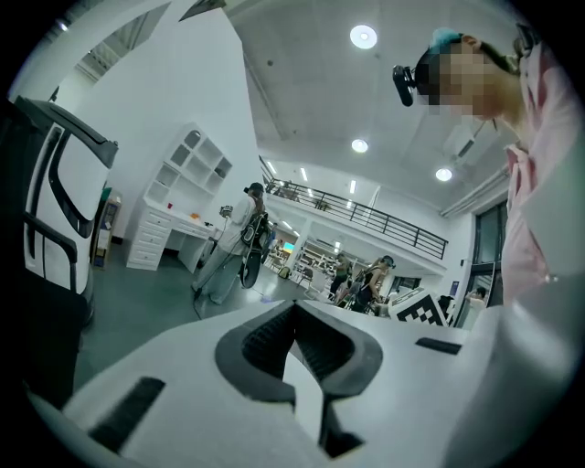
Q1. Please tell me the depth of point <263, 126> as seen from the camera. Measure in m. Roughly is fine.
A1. 5.45 meters.

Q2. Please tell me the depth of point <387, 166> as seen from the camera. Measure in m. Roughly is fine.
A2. 4.54 meters.

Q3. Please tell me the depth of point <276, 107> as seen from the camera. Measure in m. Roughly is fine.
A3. 4.46 meters.

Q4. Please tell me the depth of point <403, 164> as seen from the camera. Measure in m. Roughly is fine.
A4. 4.20 meters.

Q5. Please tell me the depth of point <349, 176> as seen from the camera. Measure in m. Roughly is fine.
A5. 5.44 meters.

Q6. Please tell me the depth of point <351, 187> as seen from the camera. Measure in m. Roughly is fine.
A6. 5.72 meters.

